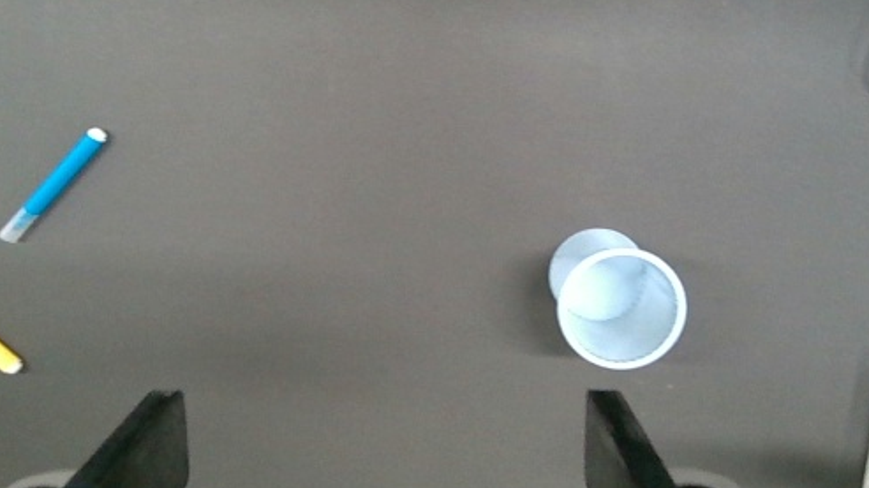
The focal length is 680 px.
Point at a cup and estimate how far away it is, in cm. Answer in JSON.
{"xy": [621, 300], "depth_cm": 55.5}
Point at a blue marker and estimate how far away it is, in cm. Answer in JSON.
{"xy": [69, 168], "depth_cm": 59.3}
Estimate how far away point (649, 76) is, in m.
0.564
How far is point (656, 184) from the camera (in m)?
0.574
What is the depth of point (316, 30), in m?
0.576
